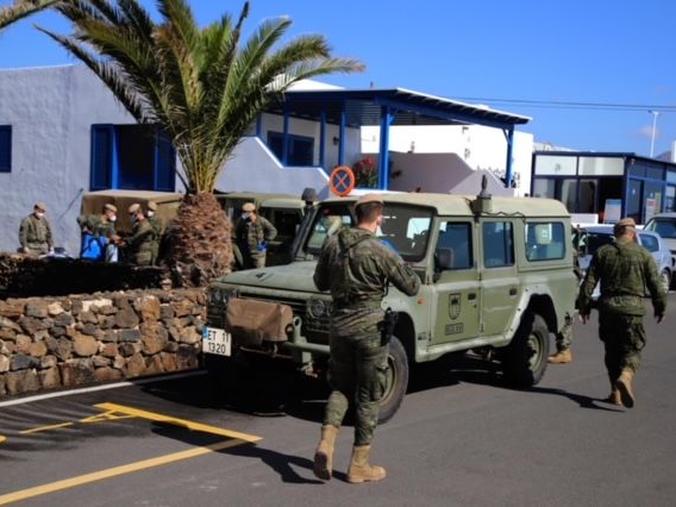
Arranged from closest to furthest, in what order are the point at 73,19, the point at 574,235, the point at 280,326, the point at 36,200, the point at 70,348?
the point at 280,326
the point at 70,348
the point at 73,19
the point at 574,235
the point at 36,200

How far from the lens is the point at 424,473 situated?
576cm

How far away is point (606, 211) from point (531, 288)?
2299 cm

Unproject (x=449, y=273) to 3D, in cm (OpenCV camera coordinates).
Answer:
(102, 18, 774)

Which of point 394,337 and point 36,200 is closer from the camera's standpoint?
point 394,337

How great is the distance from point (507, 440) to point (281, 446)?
179 cm

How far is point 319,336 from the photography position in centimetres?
685

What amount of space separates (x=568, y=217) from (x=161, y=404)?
16.3 feet

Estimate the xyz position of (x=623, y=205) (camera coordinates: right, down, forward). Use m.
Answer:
(10.38, -1.76, 30.69)

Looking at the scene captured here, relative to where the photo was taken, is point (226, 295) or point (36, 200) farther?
point (36, 200)

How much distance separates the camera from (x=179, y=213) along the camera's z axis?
37.6 feet

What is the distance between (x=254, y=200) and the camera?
53.9 ft

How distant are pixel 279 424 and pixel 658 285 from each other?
12.5ft

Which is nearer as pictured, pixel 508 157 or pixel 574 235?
pixel 574 235

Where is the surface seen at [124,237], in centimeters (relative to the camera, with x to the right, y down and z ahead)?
(-467, -35, 1861)

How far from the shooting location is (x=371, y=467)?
220 inches

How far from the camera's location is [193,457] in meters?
6.01

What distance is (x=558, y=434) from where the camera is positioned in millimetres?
6918

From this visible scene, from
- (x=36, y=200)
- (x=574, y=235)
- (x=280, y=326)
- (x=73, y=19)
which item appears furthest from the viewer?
(x=36, y=200)

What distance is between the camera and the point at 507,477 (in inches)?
225

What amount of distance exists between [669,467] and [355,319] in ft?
8.53

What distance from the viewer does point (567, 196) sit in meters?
32.9

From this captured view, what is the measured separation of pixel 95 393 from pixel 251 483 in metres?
3.14
